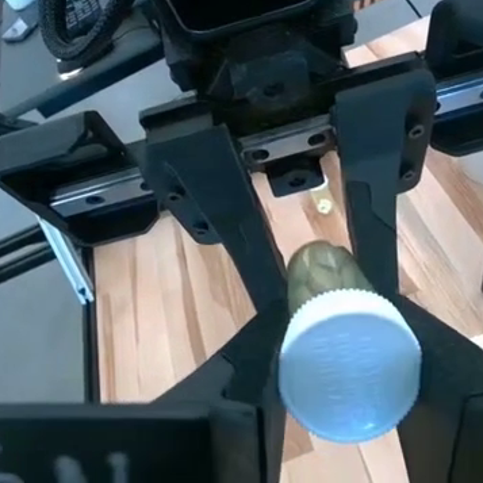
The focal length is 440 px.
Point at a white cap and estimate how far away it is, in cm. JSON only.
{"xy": [352, 353], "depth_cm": 7.6}
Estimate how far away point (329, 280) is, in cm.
10.1
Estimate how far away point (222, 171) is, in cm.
13.2
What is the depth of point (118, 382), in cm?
54.0
